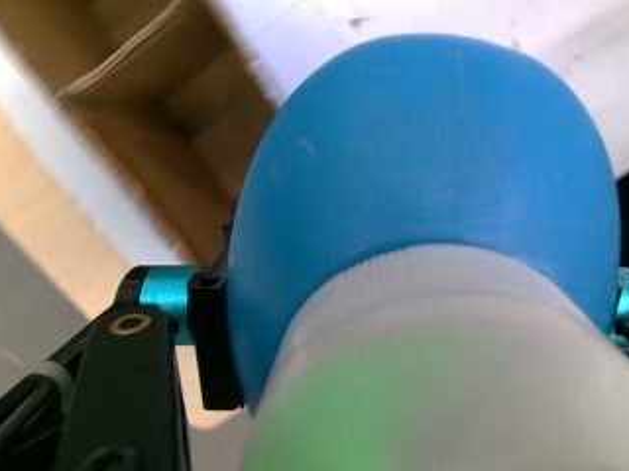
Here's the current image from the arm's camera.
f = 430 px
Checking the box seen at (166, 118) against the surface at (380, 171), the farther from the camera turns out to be the box seen at (166, 118).
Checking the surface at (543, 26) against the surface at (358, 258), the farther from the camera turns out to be the surface at (543, 26).
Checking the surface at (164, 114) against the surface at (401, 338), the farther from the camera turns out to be the surface at (164, 114).
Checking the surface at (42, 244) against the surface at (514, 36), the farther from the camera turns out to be the surface at (42, 244).
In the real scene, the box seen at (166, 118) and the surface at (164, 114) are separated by 6 millimeters, point to point.
